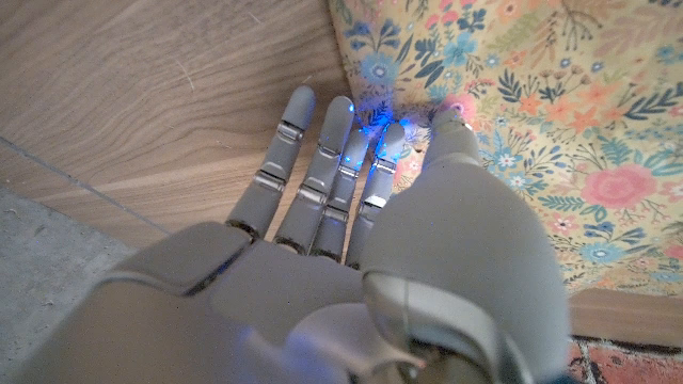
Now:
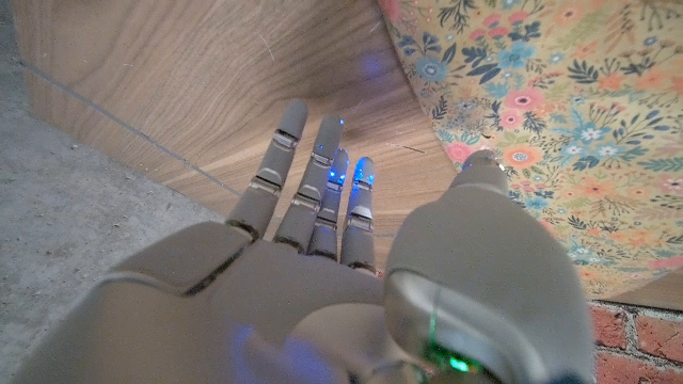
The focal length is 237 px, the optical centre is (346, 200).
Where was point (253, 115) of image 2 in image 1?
[167, 140]
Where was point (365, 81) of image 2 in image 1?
hidden
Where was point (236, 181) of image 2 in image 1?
[143, 206]
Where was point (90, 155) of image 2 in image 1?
out of view
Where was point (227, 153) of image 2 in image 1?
[132, 175]
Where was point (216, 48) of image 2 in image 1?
[118, 62]
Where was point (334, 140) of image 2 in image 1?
moved
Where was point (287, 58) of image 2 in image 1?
[210, 89]
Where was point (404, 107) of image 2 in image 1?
hidden
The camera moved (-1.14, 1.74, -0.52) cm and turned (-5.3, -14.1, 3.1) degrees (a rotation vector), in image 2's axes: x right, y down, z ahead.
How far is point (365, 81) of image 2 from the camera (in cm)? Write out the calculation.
Match in image 1: hidden, so can't triangulate
Depth by eye ~ 17.7 cm
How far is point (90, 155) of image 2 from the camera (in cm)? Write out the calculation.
Match in image 1: out of view, so can't triangulate
Depth by eye ~ 48.0 cm
